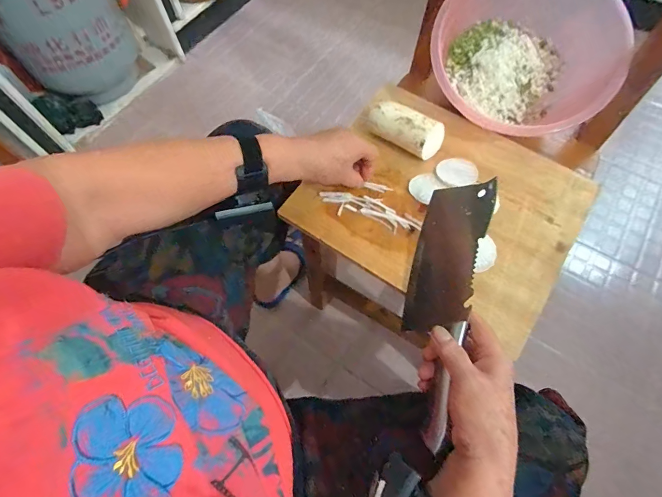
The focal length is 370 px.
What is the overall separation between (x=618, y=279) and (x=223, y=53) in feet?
4.671

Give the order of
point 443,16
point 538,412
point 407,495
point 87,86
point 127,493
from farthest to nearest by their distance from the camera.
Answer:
point 87,86, point 443,16, point 538,412, point 407,495, point 127,493

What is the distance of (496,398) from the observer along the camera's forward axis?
31.1 centimetres

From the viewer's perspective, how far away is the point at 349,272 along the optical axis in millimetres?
992

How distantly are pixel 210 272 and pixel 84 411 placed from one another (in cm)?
27.7

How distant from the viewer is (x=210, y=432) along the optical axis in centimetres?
28.5

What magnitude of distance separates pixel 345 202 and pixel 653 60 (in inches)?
17.36

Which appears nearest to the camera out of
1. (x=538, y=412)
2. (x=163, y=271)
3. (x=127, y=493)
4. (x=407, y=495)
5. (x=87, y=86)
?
(x=127, y=493)

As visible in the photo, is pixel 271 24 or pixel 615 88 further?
pixel 271 24

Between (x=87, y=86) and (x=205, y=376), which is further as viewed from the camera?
(x=87, y=86)

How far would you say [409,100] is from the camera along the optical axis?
1.954 feet

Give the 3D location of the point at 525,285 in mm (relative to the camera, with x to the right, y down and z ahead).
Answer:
(244, 47, 463)

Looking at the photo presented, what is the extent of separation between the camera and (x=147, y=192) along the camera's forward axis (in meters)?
0.344

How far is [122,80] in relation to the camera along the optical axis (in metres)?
1.152

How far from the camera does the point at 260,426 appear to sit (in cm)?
31.5

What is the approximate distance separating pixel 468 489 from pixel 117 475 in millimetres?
253

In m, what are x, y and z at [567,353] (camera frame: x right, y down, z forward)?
(0.572, 0.253, 0.892)

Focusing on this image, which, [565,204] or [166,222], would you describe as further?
[565,204]

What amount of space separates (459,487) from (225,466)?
0.607 ft

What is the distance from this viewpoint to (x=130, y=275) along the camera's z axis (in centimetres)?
44.2

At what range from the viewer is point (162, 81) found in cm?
129.2

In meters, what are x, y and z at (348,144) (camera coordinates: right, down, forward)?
(0.021, -0.125, 0.444)

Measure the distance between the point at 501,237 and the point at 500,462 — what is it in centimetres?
29.1
